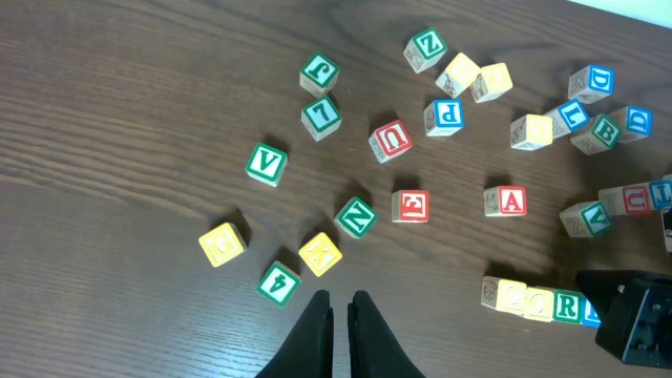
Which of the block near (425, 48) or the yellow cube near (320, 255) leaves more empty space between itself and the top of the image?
the yellow cube
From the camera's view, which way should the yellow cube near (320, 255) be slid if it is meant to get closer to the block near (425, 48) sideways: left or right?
right
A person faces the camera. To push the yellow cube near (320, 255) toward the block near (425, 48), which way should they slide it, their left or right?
left
